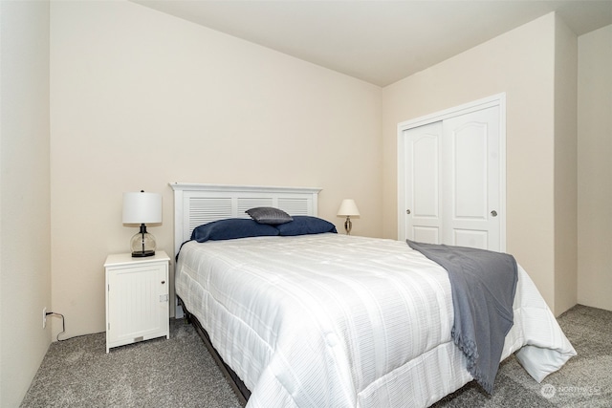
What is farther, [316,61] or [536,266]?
[316,61]

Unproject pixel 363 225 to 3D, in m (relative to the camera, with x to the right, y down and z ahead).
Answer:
(0.83, 0.30, 4.18)

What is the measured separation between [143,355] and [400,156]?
12.1ft

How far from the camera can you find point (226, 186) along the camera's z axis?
289 cm

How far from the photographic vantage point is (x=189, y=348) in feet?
6.80

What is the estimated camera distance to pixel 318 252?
1902 millimetres

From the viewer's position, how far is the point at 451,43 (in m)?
3.19

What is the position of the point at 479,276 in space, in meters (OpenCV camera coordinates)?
(0.87, 0.36, 1.45)

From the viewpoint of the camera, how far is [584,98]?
3.01 metres

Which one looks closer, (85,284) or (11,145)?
(11,145)

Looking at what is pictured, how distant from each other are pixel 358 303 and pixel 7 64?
202 cm

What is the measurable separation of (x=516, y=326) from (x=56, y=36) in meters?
3.75

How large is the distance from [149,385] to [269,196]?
1.98 m

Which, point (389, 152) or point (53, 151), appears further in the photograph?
point (389, 152)

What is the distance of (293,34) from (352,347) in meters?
3.08

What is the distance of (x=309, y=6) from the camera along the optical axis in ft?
8.47

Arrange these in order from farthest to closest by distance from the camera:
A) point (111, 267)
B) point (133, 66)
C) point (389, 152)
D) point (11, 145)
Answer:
point (389, 152) > point (133, 66) > point (111, 267) > point (11, 145)

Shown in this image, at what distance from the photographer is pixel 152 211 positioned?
2.21m

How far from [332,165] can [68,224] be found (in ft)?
9.14

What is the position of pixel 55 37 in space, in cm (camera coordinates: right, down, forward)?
(-195, -129, 226)

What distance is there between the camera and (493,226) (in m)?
3.09

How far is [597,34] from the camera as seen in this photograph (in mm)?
2943

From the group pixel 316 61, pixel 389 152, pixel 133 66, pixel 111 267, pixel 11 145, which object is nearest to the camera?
pixel 11 145
